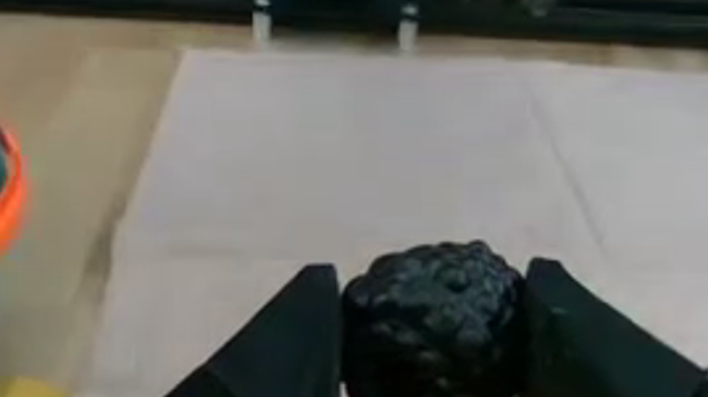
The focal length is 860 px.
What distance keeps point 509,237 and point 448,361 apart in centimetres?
33.7

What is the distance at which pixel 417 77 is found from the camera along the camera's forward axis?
0.57 m

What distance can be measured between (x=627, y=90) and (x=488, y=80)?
0.312ft

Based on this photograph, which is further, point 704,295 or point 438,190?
point 438,190

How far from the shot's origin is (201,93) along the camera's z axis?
1.722ft

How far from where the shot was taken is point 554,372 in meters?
0.08

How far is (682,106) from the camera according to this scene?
56.4 cm

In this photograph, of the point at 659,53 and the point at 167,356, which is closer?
the point at 167,356

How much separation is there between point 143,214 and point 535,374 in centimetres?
35.1

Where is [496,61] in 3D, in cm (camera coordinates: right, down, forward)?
(10.0, -9.7, 60.1)

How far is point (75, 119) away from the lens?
49.0cm

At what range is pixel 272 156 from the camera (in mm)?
472

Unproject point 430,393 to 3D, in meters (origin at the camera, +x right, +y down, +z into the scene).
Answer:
(0.008, 0.021, 0.095)

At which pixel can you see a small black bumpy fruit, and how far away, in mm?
[430, 345], 95 mm

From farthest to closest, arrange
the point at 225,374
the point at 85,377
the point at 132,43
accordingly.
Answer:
1. the point at 132,43
2. the point at 85,377
3. the point at 225,374

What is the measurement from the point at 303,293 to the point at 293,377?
2.0 cm

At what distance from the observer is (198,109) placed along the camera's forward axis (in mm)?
509

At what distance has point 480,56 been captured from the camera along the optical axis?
60.3 cm
